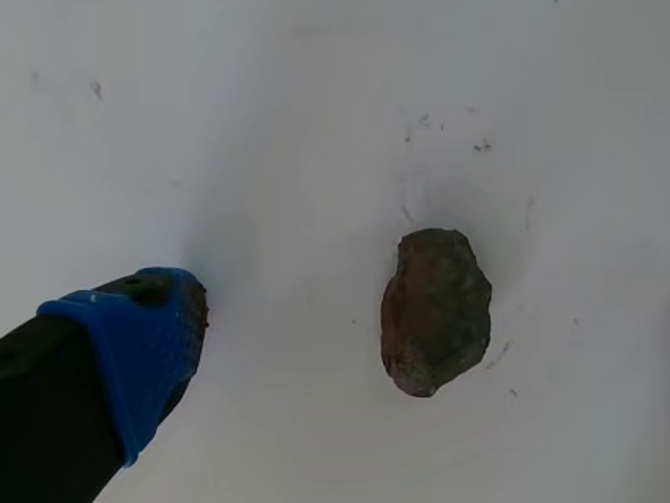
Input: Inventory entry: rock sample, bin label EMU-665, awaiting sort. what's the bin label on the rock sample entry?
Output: The bin label is EMU-665.
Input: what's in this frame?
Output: A dark brown, rock-like lump sits on a scuffed white surface, with a black and blue gripper finger at the lower left.
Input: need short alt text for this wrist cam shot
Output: A rough brown lump on a marked white surface beside a blue-tipped gripper finger.
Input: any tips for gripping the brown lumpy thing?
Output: Grip gently across its narrower sides.
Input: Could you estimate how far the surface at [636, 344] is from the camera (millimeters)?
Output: The camera's distance to the surface at [636, 344] comes out to 118 mm.
